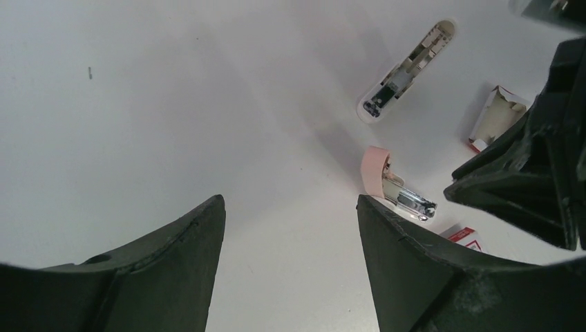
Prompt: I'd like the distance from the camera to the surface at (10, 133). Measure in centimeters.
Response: 24.8 centimeters.

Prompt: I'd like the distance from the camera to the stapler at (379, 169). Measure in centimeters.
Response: 20.7 centimeters.

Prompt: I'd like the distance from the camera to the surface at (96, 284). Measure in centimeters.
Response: 5.2 centimeters.

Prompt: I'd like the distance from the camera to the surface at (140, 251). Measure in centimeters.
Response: 8.1 centimeters.

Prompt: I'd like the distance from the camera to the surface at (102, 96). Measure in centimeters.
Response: 26.5 centimeters.

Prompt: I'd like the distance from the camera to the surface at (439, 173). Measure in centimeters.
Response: 28.6 centimeters.

